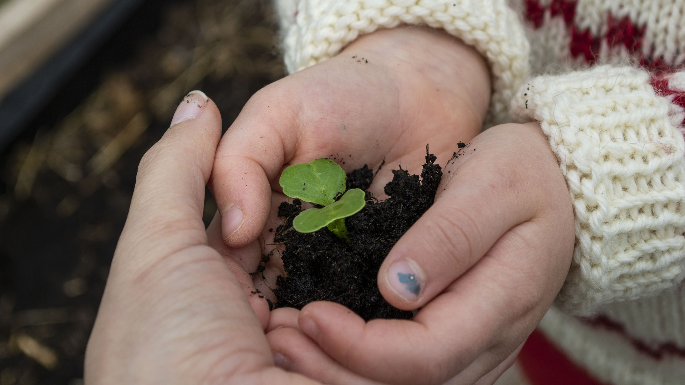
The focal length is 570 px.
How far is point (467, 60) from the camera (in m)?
0.227
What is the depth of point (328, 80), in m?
0.190
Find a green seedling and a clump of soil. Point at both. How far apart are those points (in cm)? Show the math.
Green seedling: pixel (323, 194), depth ~ 17.7 cm
Clump of soil: pixel (365, 250), depth ~ 16.8 cm
Difference across the image ~ 2.1 cm
Depth difference = 17.7 - 16.8 = 0.9 cm
Straight-line distance = sqrt(difference across the image**2 + depth difference**2) = sqrt(2.1**2 + 0.9**2) = 2.3 cm
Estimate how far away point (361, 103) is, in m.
0.192
